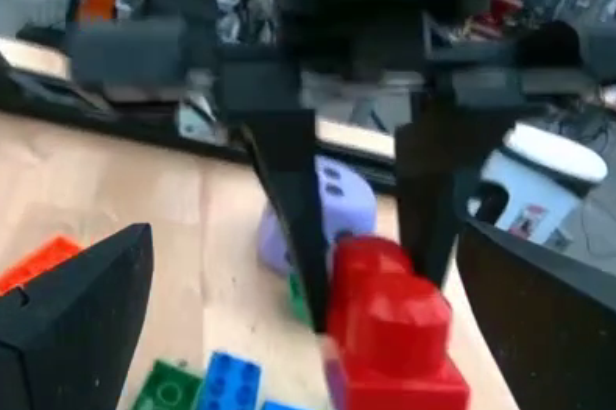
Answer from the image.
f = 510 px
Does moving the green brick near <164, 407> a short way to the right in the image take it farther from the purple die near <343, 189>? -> no
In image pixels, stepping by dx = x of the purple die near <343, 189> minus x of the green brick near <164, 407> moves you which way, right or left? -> right
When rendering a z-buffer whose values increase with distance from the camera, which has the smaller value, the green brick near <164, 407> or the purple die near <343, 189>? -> the green brick
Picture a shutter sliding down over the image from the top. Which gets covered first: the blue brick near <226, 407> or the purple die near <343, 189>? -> the purple die
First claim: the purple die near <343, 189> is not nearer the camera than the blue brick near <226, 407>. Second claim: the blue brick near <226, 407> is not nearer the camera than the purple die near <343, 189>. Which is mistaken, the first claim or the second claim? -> the second claim
